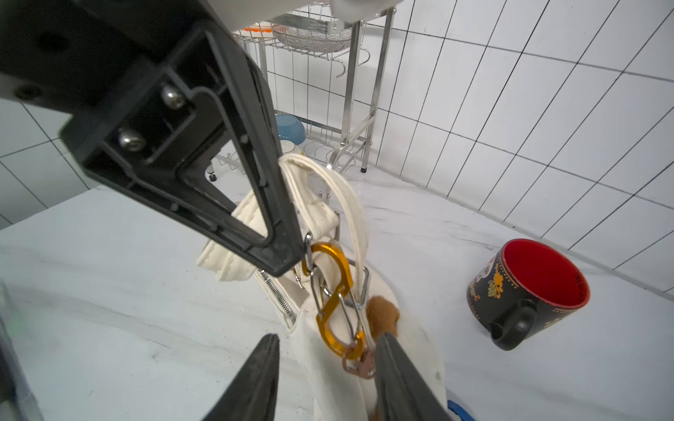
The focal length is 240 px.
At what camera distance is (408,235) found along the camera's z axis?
0.495m

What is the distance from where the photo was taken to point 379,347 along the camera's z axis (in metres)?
0.090

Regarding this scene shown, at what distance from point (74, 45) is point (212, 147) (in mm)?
46

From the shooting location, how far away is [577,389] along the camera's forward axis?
0.326m

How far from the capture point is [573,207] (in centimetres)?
45.6

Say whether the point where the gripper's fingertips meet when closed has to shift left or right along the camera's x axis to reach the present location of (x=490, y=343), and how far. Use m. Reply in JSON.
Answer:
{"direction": "right", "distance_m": 0.250}

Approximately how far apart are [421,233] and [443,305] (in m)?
0.146

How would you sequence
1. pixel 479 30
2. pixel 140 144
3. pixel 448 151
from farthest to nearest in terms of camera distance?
pixel 448 151 → pixel 479 30 → pixel 140 144

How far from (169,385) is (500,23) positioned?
717 mm

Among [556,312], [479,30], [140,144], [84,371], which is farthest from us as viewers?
[479,30]

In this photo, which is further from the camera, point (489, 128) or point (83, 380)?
point (489, 128)

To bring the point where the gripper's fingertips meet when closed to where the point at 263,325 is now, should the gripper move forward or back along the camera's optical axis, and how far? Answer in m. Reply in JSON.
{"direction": "forward", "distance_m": 0.266}

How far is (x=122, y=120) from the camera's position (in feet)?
0.261

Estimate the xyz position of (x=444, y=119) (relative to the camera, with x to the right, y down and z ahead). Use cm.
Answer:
(26.3, -19.1, 52.9)

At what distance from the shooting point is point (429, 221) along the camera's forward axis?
524mm

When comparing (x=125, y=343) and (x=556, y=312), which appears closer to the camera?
(x=556, y=312)

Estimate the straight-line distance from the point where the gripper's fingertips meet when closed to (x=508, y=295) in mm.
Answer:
341

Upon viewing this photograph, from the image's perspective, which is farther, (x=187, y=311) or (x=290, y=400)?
(x=187, y=311)

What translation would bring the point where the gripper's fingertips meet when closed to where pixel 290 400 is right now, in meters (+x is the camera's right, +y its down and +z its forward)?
(-0.047, 0.176, 0.207)

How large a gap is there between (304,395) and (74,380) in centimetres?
29.8

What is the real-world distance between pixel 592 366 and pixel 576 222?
0.808ft

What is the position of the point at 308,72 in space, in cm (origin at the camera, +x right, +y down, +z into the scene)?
(-5.6, -37.0, 67.7)

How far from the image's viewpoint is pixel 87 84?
0.075 metres

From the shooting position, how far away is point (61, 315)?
35.5cm

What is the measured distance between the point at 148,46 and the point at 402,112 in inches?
23.15

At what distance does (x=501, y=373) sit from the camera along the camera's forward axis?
333 mm

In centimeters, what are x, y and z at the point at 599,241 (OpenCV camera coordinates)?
(52.4, 5.6, 45.4)
